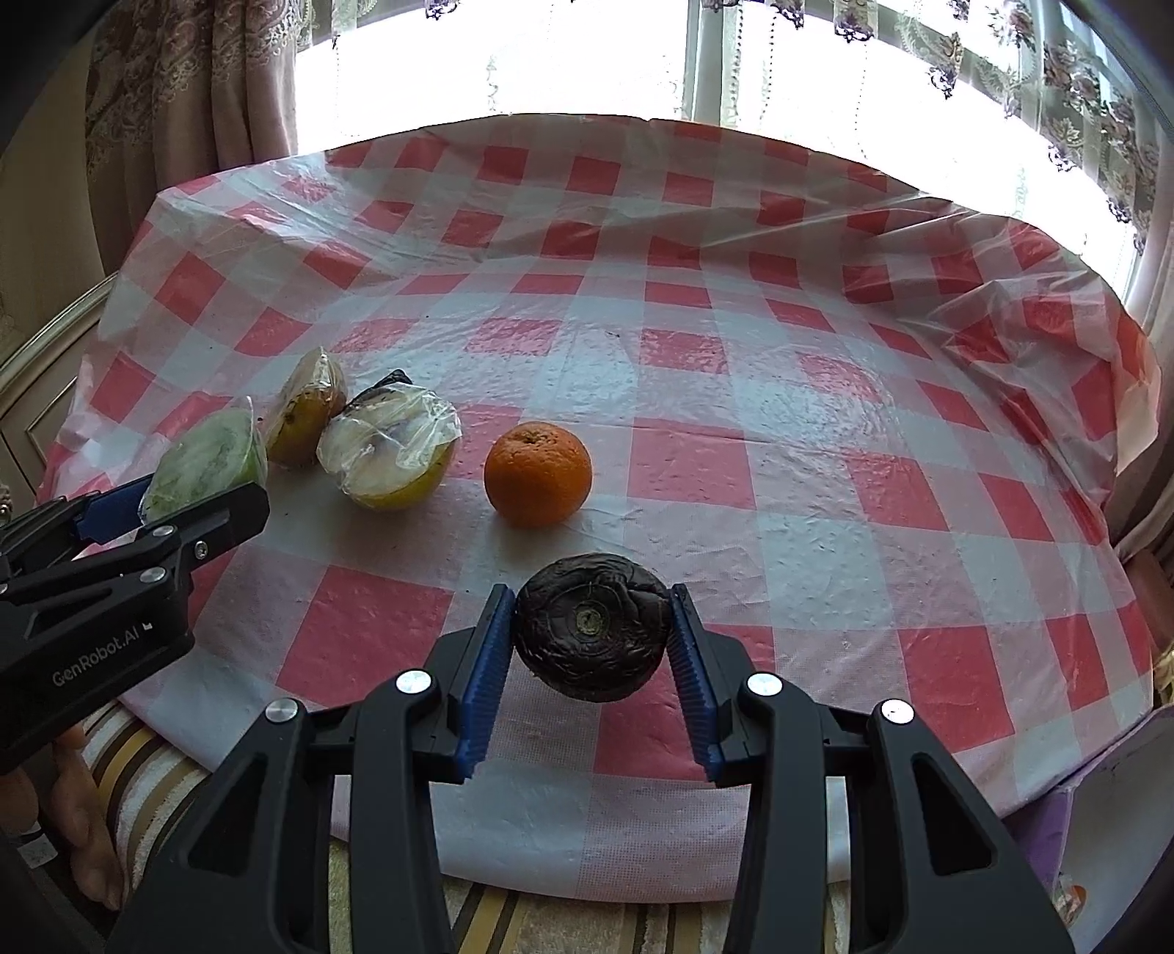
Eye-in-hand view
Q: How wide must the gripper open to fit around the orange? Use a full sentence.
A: A grasp on the orange requires a jaw opening of about 1.5 in.
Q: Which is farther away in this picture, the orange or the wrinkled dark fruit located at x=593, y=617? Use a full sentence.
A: Of the two, the orange and the wrinkled dark fruit located at x=593, y=617, the farther is the orange.
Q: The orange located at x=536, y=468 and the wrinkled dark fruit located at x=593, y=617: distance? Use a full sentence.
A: As the crow flies, the orange located at x=536, y=468 to the wrinkled dark fruit located at x=593, y=617 is 2.6 in.
